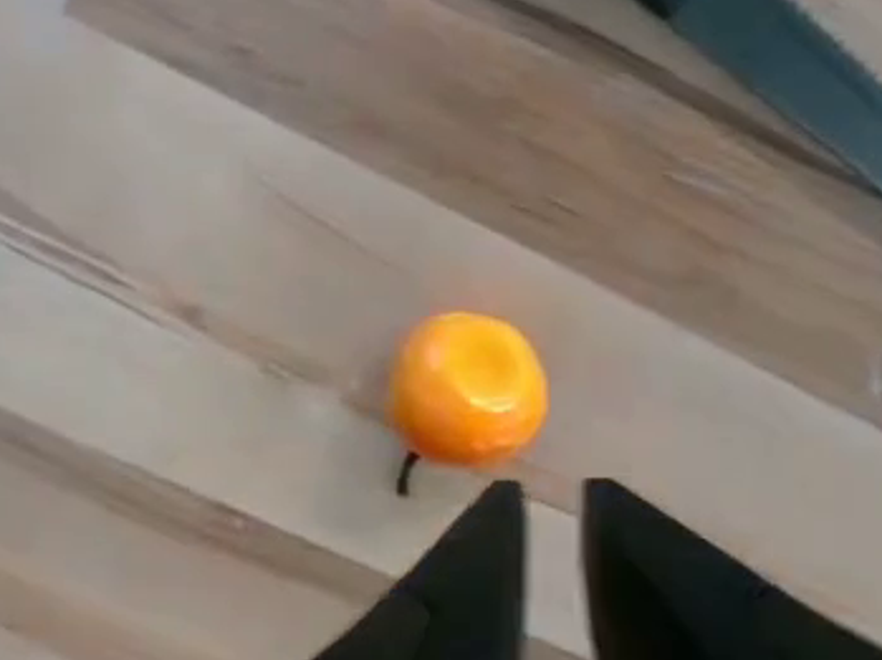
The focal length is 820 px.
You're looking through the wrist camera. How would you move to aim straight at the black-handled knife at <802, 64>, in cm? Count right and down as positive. [4.8, -5.5]
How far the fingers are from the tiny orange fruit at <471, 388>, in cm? 5.2
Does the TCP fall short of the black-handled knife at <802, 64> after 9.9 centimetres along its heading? No.
